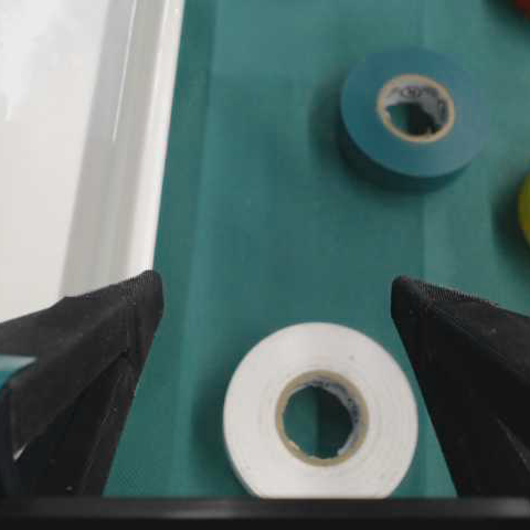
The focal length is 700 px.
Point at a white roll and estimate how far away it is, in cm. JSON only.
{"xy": [332, 358], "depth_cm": 28.0}
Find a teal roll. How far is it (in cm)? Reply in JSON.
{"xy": [413, 109], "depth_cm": 34.9}
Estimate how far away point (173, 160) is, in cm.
32.3
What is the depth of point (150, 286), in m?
0.157
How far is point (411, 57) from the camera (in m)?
0.340
